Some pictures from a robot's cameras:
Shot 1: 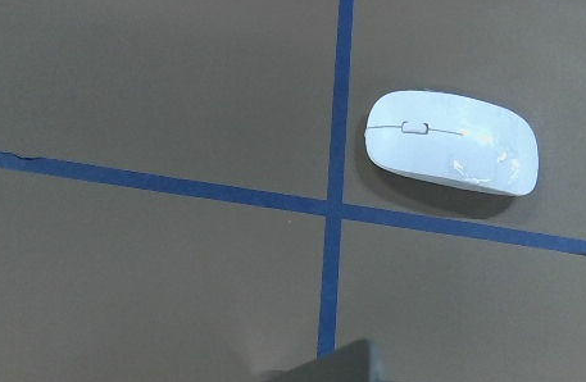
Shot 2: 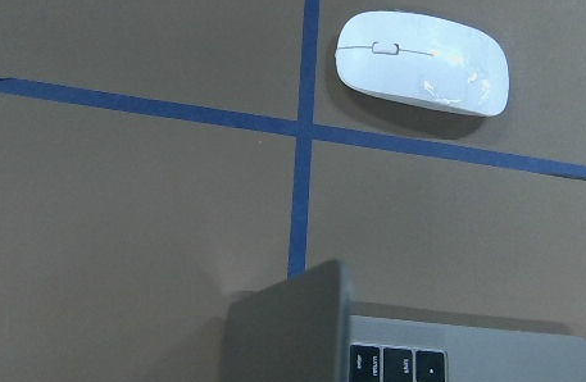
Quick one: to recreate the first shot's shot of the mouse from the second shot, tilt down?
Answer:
no
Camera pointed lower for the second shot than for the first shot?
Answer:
yes
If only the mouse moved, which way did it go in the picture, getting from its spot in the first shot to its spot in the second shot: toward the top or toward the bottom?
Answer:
toward the top
